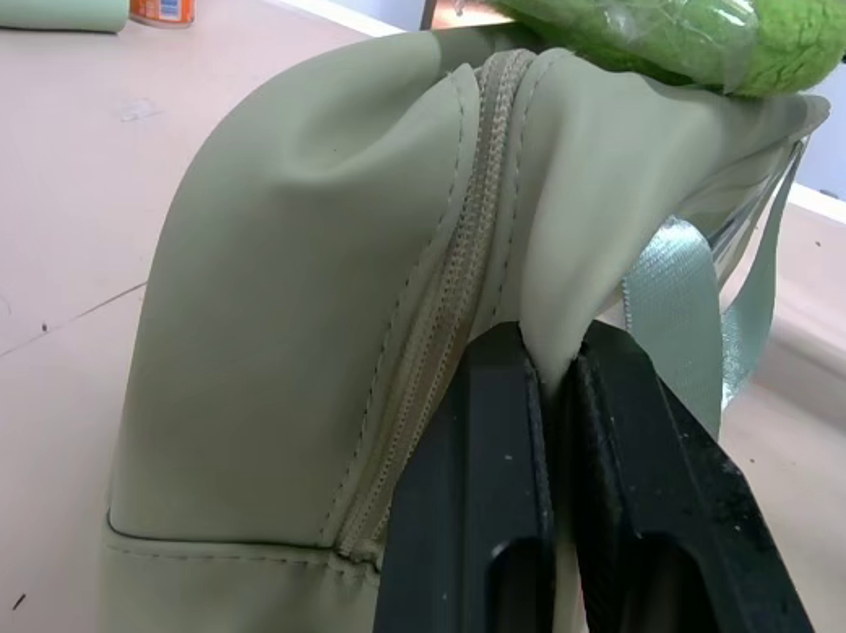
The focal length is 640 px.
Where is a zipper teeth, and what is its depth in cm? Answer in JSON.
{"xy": [439, 336], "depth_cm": 9.8}
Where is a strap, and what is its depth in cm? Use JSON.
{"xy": [705, 353], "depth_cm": 11.4}
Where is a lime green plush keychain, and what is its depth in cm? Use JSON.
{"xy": [637, 8], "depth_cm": 10.9}
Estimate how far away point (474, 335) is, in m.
0.10
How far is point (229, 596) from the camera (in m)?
0.11
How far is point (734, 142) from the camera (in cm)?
11.7
